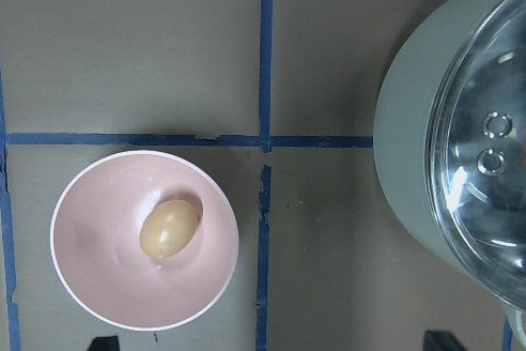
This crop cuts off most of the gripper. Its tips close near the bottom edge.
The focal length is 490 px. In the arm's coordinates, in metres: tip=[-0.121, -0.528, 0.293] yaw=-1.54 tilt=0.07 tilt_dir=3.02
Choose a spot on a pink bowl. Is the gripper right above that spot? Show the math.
Pink bowl: at (137, 293)
Where the gripper would land: (246, 177)
Gap right in the image ≈ -0.094 m
Gap up in the image ≈ -0.092 m
Image right, in the arm's axes = (cos(yaw), sin(yaw)) = (cos(-1.54), sin(-1.54)) = (0.031, -1.000)
Image up, in the arm's axes = (-sin(yaw), cos(yaw)) = (1.000, 0.031)
Move = gap right * image right + gap up * image up = -0.094 * (0.031, -1.000) + (-0.092) * (1.000, 0.031) = (-0.095, 0.091) m
Goal = tip + move = (-0.121, -0.528) + (-0.095, 0.091) = (-0.216, -0.437) m
Length of the move = sqrt((-0.095)^2 + 0.091^2) = 0.132 m
Lined up (within 0.02 m)? 0.132 >= 0.02, so no
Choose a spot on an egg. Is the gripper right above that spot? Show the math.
Egg: at (168, 229)
Where the gripper would land: (246, 177)
Gap right in the image ≈ -0.067 m
Gap up in the image ≈ -0.038 m
Image right, in the arm's axes = (cos(yaw), sin(yaw)) = (cos(-1.54), sin(-1.54)) = (0.031, -1.000)
Image up, in the arm's axes = (-sin(yaw), cos(yaw)) = (1.000, 0.031)
Move = gap right * image right + gap up * image up = -0.067 * (0.031, -1.000) + (-0.038) * (1.000, 0.031) = (-0.040, 0.066) m
Goal = tip + move = (-0.121, -0.528) + (-0.040, 0.066) = (-0.161, -0.462) m
Length of the move = sqrt((-0.040)^2 + 0.066^2) = 0.077 m
Lined up (within 0.02 m)? 0.077 >= 0.02, so no
